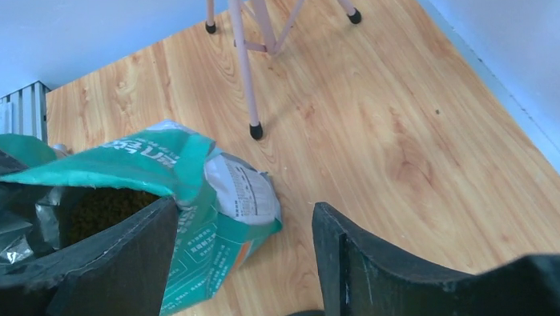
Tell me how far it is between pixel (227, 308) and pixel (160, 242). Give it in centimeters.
36.2 cm
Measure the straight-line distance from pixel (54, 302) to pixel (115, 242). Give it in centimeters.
3.3 cm
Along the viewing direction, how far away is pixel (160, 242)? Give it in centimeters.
12.2 cm
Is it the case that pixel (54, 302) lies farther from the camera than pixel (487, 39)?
no
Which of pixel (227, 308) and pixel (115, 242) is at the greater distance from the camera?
pixel (227, 308)
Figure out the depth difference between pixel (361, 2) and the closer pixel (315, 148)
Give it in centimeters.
9.9 cm
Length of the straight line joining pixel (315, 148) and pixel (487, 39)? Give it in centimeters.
28.8 cm
